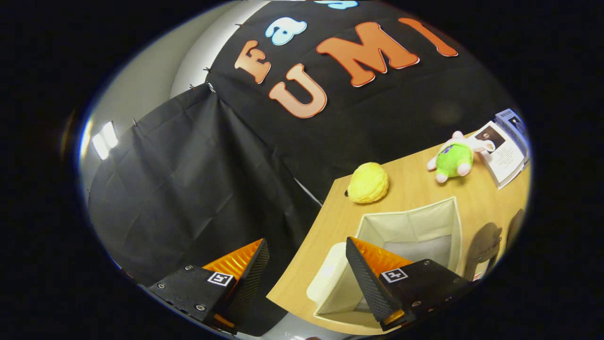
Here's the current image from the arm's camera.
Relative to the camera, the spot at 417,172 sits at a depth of 48.0 cm.
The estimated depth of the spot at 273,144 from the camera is 101.9 cm.
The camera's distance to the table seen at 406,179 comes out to 50.0 cm.
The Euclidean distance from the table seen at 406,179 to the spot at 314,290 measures 52.2 cm.
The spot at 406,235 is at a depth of 26.7 cm.
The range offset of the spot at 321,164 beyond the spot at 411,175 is 46.8 cm.
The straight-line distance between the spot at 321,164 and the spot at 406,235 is 74.4 cm.
